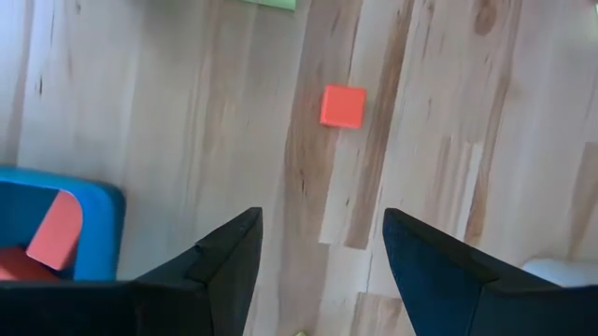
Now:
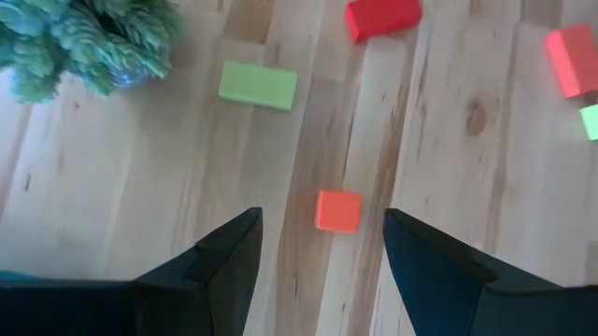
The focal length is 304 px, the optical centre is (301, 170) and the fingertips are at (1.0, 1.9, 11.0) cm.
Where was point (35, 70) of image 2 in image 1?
out of view
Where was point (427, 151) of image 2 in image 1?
[433, 50]
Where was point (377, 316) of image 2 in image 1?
[379, 211]
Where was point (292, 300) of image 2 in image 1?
[300, 195]
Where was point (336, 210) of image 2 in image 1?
[341, 103]
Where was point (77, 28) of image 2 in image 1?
out of view
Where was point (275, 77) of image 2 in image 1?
out of view
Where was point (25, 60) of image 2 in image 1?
out of view
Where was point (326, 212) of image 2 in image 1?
[331, 105]
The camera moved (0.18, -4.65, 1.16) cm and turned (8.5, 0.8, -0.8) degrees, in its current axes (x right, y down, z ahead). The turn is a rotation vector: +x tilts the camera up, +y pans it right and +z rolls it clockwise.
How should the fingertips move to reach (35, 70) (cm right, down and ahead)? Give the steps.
Match in image 1: out of view, so can't triangulate
Depth by eye ≈ 16.3 cm
Right of the camera ≈ -14.5 cm
Down from the camera ≈ -5.5 cm
From the fingertips = (right, down, depth) − fingertips = (-14.5, -5.5, 16.3) − (1.0, 1.9, 11.0) = (-15.5, -7.4, 5.3) cm
Would closing now pinch that exact spot? no
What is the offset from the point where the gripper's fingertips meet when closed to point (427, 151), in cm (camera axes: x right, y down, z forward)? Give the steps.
Match in image 1: (433, 50)
Lens distortion: small
Corrected for the turn = (433, 50) rotated by (-8.5, -0.8, 0.8) degrees = (423, 102)
Parallax in y = 102 − 151 = -49 px
Pixels from centre = 102 − 170 = -68 px
Depth = (focal length × move down − pixels from centre × move ahead) / parallax = (304 × (-4.65) − (-68) × 1.16) / (-49) = (-1413.6 − (-78.88)) / (-49) = -1334.72 / (-49) = 27.2 cm
Right of the camera = (x − centre x) × depth / focal length = (427 − 301) × 27.2 / 304 = 11.3 cm
Down from the camera = (y − centre y) × depth / focal length = (151 − 170) × 27.2 / 304 = -1.7 cm
From the fingertips = (right, down, depth) − fingertips = (11.3, -1.7, 27.2) − (1.0, 1.9, 11.0) = (10.3, -3.6, 16.2) cm
Would closing now pinch that exact spot? no
